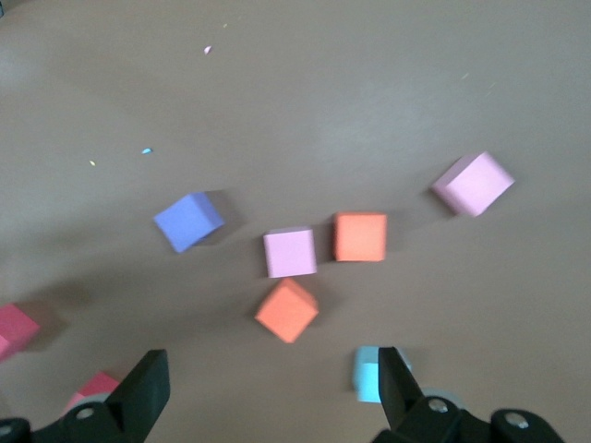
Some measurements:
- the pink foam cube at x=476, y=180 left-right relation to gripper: Right
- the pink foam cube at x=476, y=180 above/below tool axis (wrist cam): 8 cm up
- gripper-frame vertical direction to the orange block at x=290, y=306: Down
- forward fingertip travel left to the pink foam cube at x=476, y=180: 31 cm
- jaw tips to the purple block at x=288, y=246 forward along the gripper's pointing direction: 32 cm
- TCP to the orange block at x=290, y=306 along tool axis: 32 cm
